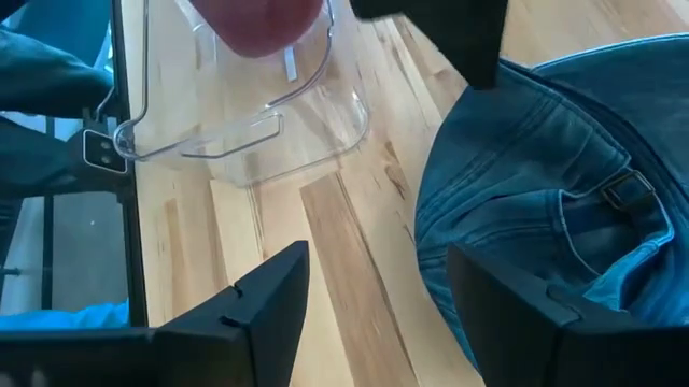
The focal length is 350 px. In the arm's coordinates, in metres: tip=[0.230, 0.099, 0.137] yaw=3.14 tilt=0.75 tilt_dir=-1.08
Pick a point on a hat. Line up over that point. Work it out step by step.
Hat: at (538, 183)
Where the gripper would land: (453, 276)
Gap right in the picture ≈ 0.059 m
Gap up in the picture ≈ 0.055 m
Picture right, in the arm's axes = (cos(yaw), sin(yaw)) = (cos(3.14), sin(3.14)) = (-1.000, 0.002)
Picture up, in the arm's axes = (-sin(yaw), cos(yaw)) = (-0.002, -1.000)
Move = gap right · picture right + gap up · picture up = 0.059 · (-1.000, 0.002) + 0.055 · (-0.002, -1.000) = (-0.059, -0.055) m
Target = tip + move = (0.230, 0.099) + (-0.059, -0.055) = (0.171, 0.044) m
Distance to move = √((-0.059)² + (-0.055)²) = 0.081 m
Lined up already (within 0.02 m)? 0.081 ≥ 0.02, so no
